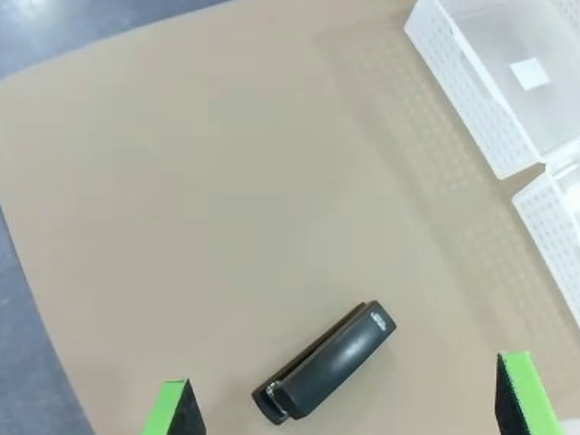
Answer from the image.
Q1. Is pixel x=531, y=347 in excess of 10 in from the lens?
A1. Yes

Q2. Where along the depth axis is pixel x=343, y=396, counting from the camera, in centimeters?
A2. 41.9 cm, roughly.

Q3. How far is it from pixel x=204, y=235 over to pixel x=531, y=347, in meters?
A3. Best guess: 0.322 m.

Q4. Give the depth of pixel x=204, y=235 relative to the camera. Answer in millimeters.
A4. The depth is 435 mm.

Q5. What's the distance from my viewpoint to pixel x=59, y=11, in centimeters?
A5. Estimated at 148.7 cm.

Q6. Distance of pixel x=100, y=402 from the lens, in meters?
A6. Approximately 0.373 m.

